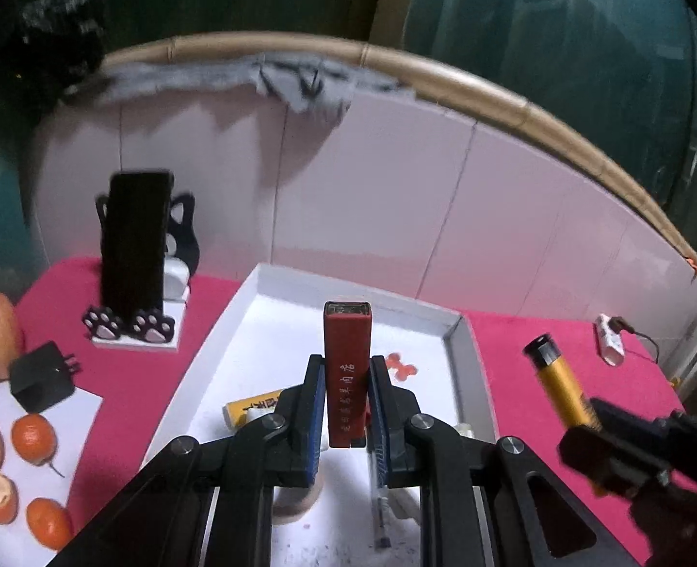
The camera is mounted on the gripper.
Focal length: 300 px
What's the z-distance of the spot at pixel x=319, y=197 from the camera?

31.1 centimeters

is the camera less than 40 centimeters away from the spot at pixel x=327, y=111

yes

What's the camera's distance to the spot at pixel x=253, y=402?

21.6 centimeters

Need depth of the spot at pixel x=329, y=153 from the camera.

28.4 centimeters

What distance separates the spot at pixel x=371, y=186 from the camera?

30.9 centimeters

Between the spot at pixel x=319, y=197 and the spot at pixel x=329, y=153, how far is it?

5.0 centimeters

